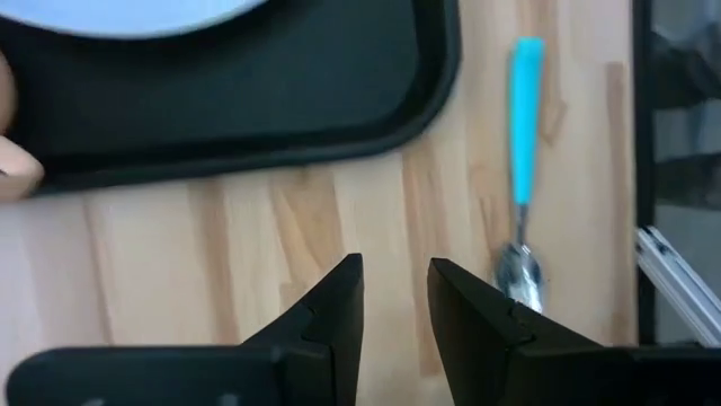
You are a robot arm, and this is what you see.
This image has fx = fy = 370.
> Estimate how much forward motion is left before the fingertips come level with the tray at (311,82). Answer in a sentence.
The axial distance from the jaws to the tray at (311,82) is 13.9 cm.
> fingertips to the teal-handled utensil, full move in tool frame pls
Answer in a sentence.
To bring the fingertips to the teal-handled utensil, the gripper must move 10.2 cm right, 8.1 cm down and 13.5 cm forward.
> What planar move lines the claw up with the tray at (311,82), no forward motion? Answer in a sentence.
Aiming the tool tip at the tray at (311,82) without moving forward requires 4.3 cm left and 5.0 cm up.
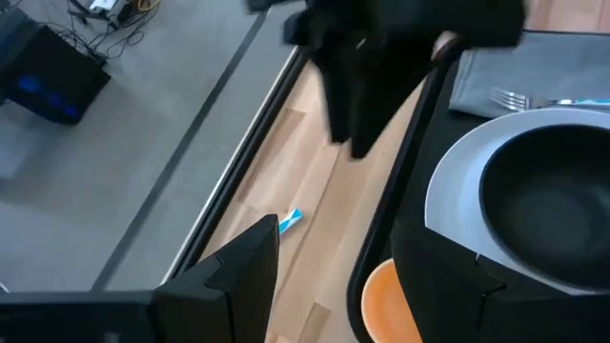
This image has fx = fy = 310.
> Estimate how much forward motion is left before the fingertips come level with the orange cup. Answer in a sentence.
The axial distance from the jaws to the orange cup is 12.3 cm.
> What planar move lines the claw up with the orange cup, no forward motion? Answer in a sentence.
Aiming the tool tip at the orange cup without moving forward requires 6.0 cm right and 15.6 cm down.
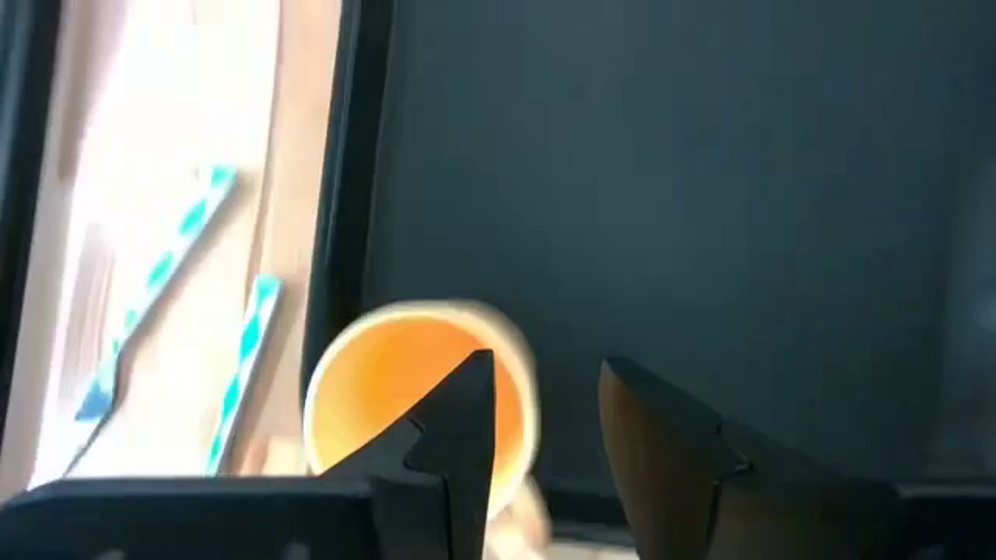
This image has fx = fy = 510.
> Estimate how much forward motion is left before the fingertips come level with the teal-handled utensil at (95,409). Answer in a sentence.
The axial distance from the jaws to the teal-handled utensil at (95,409) is 15.0 cm.
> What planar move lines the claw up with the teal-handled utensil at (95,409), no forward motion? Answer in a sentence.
Aiming the tool tip at the teal-handled utensil at (95,409) without moving forward requires 24.8 cm left and 11.2 cm down.
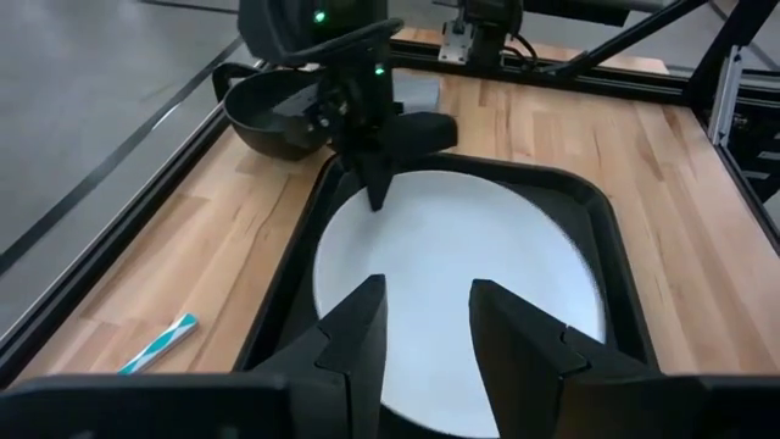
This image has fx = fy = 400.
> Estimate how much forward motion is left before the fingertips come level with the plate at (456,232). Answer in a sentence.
The axial distance from the jaws to the plate is 28.4 cm.
